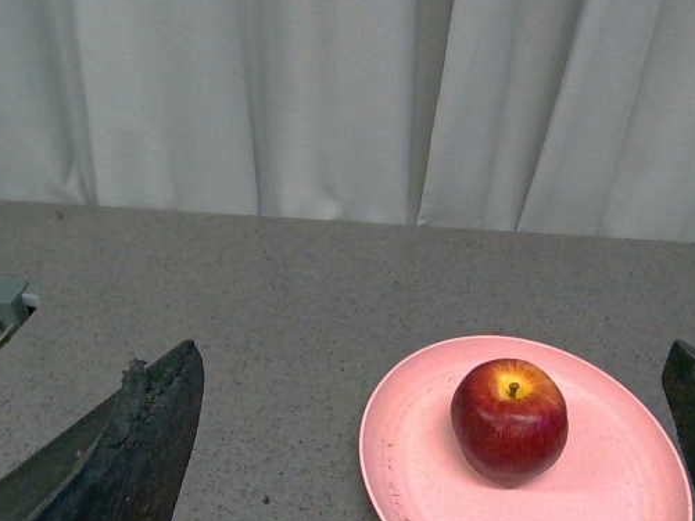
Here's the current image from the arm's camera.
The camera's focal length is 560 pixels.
| planar TCP move to the plate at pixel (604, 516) | Right by 14.4 cm; down by 27.1 cm. |
| the apple alignment move from the tool axis | Right by 7.5 cm; down by 19.6 cm. |
| forward fingertip travel left to the apple | 18.2 cm. |
| forward gap from the gripper tips along the tool axis to the plate | 15.6 cm. |
